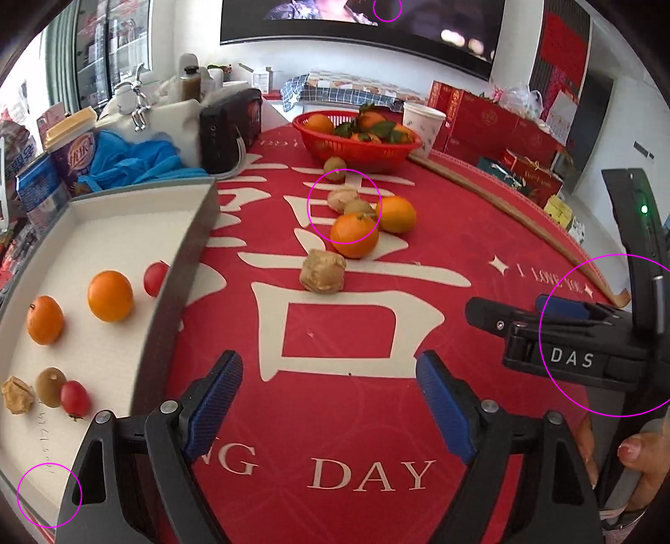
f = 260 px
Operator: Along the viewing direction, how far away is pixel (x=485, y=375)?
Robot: 0.141 meters
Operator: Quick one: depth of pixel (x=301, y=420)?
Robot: 0.118 meters
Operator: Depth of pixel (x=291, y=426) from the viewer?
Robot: 0.116 meters
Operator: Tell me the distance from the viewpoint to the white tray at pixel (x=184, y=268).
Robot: 0.148 meters
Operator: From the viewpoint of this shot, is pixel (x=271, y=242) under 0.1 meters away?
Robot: Nope
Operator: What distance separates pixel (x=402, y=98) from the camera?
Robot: 1.173 meters
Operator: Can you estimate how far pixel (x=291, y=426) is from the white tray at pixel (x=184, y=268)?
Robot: 0.115 meters
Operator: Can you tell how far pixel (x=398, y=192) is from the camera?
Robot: 0.274 meters
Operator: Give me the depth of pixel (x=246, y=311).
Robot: 0.156 meters
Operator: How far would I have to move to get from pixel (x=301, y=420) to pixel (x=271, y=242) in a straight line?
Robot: 0.135 meters
